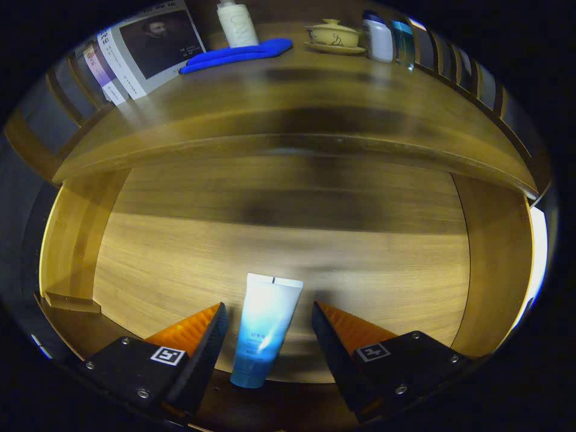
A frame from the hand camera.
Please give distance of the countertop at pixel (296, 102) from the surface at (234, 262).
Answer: The straight-line distance between the countertop at pixel (296, 102) and the surface at (234, 262) is 156 millimeters.
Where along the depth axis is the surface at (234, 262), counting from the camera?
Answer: The camera sees the surface at (234, 262) at a depth of 173 millimeters.
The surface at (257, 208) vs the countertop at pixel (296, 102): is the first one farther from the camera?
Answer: yes
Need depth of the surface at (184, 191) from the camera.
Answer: Judging by eye, the surface at (184, 191) is 215 millimeters from the camera.
